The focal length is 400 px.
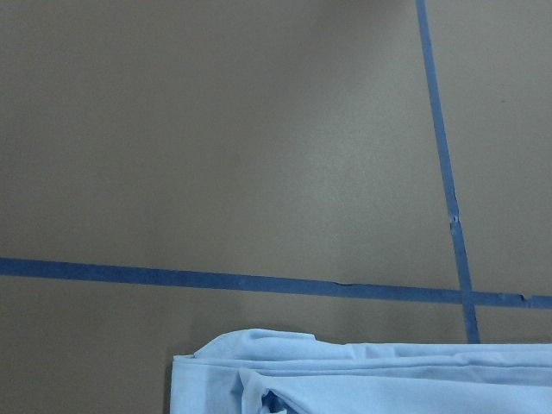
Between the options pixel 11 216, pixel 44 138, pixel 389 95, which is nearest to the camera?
pixel 11 216

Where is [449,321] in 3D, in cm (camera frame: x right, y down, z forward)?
(12.4, 8.0, 28.6)

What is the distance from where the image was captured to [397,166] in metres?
0.33

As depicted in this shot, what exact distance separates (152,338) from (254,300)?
0.215ft

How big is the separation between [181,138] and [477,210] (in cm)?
24.2

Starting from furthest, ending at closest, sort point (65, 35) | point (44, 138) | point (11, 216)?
point (65, 35)
point (44, 138)
point (11, 216)

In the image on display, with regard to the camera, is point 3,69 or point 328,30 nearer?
point 3,69

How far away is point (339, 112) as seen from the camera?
0.33 meters

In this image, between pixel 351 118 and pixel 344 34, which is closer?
pixel 351 118

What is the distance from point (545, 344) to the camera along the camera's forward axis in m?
0.29

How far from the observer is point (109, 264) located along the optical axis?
9.82 inches

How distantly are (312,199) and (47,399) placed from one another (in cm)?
20.4

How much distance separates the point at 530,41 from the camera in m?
0.42

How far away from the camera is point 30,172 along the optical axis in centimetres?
25.9

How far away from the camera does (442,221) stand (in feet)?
1.04

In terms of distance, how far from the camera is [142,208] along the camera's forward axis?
0.27 metres

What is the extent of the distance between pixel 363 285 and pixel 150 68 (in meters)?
0.23

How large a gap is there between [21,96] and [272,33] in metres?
0.20

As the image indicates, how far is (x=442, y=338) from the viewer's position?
0.28 metres

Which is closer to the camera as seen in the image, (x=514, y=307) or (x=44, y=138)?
(x=44, y=138)

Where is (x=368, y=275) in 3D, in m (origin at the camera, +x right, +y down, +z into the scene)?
(0.066, 0.047, 0.286)

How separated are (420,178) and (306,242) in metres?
0.12

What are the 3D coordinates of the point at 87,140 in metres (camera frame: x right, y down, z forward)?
(-0.130, -0.048, 0.276)
